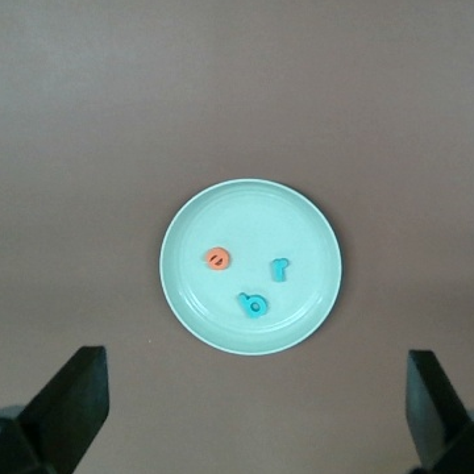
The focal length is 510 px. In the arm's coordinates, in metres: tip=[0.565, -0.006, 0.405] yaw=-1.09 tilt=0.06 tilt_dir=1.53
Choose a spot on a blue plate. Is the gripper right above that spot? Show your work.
Blue plate: at (258, 306)
Spot straight below the gripper: (299, 200)
Gap right in the picture ≈ -0.048 m
Gap up in the picture ≈ -0.123 m
Picture right, in the arm's axes = (cos(yaw), sin(yaw)) = (cos(-1.09), sin(-1.09)) = (0.462, -0.887)
Picture up, in the arm's axes = (-sin(yaw), cos(yaw)) = (0.887, 0.462)
Move = gap right × picture right + gap up × picture up = -0.048 × (0.462, -0.887) + (-0.123) × (0.887, 0.462) = (-0.131, -0.014) m
Goal = tip + move = (0.565, -0.006) + (-0.131, -0.014) = (0.434, -0.020) m
Length of the move = √((-0.131)² + (-0.014)²) = 0.132 m
Lined up (within 0.02 m)? 0.132 ≥ 0.02, so no
